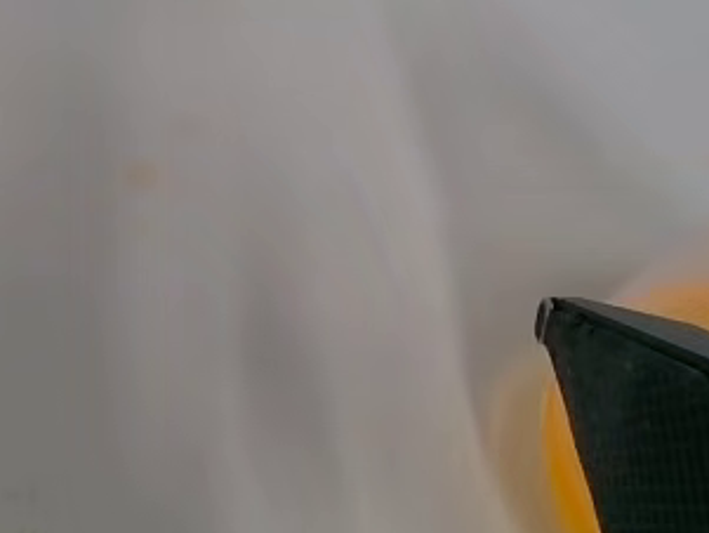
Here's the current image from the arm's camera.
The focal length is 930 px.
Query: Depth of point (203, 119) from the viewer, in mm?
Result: 257 millimetres
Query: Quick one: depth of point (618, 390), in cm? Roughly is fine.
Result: 9 centimetres
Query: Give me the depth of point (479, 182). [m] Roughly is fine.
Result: 0.26 metres
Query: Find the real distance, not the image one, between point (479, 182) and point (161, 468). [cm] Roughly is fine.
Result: 12 centimetres
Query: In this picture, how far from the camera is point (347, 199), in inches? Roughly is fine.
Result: 10 inches
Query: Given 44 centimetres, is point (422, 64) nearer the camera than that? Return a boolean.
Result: true
